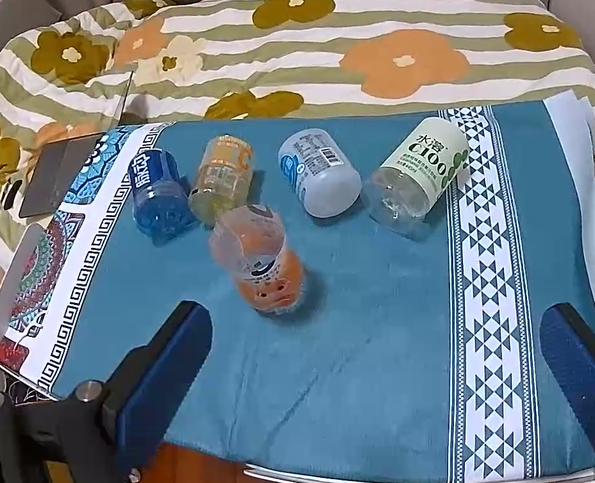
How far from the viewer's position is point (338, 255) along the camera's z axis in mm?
371

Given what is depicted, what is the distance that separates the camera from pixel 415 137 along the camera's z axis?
35.0cm

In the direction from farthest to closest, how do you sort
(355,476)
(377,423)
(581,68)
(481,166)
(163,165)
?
(581,68)
(163,165)
(481,166)
(377,423)
(355,476)

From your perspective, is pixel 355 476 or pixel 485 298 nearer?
pixel 355 476

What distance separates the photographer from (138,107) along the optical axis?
94.9 centimetres

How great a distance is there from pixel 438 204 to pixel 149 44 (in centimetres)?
118.9

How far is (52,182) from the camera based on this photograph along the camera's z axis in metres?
0.848

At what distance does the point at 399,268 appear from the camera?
0.349m

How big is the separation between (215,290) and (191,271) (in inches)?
1.52

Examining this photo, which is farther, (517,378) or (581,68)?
(581,68)

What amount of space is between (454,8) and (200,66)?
2.444ft

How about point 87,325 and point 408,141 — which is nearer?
point 408,141

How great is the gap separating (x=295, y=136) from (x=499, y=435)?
0.330 meters

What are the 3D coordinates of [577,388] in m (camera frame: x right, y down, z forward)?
(0.068, 0.041, 0.077)

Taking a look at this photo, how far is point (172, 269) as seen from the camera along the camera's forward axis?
408mm

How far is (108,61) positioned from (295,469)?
1413 millimetres

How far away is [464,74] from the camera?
74.0 centimetres

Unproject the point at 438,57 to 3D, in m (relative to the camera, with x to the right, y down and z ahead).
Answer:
(0.314, -0.423, 0.792)

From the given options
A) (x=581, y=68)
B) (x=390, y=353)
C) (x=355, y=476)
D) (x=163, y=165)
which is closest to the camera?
(x=355, y=476)

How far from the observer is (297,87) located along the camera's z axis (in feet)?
2.757

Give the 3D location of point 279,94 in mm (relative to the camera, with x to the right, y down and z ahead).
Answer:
(-47, -326, 842)

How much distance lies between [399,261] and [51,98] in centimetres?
121.5

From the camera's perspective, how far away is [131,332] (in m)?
0.378
